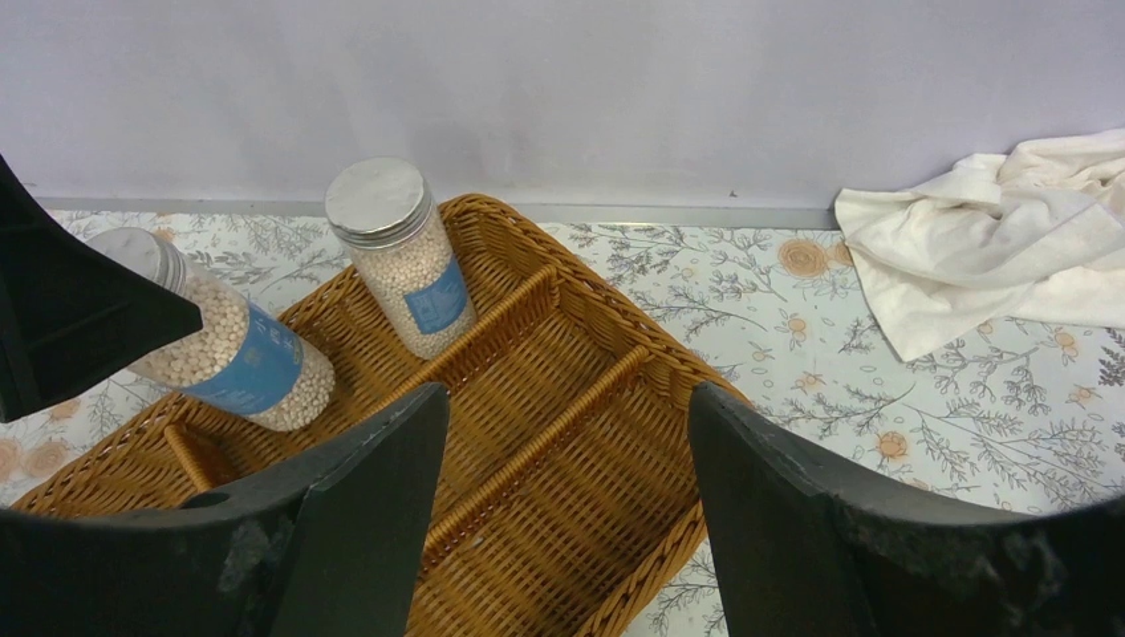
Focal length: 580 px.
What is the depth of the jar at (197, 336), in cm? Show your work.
Actual size ≈ 5.7 cm
Opposite edges: (164, 384), (232, 288)
Size in the image = sqrt((232 - 164)^2 + (384 - 288)^2) = 118 px
Depth = focal length * actual size / size in the image = 580 * 5.7 / 118 = 28.0 cm
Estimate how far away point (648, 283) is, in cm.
46.9
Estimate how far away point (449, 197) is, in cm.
53.4
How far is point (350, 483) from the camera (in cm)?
8.6
